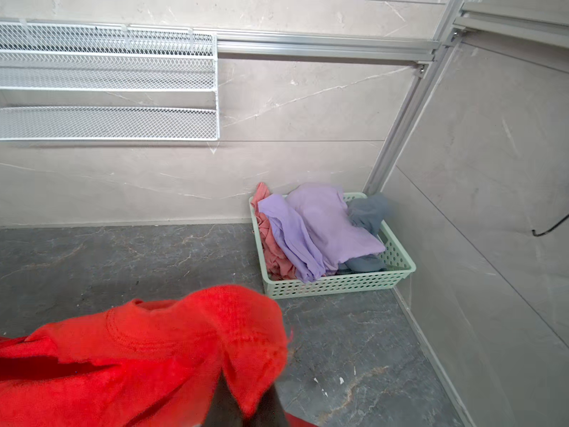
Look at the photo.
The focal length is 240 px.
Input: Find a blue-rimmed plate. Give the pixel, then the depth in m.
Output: I can't spot any blue-rimmed plate.
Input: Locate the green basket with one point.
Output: (338, 286)
